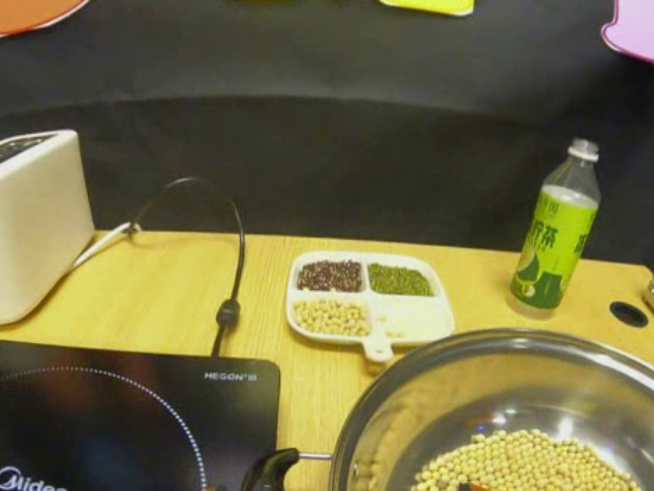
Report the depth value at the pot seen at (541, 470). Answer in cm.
Approximately 21.6 cm
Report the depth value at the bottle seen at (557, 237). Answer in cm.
Approximately 37.0 cm
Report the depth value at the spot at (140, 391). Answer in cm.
Approximately 24.1 cm
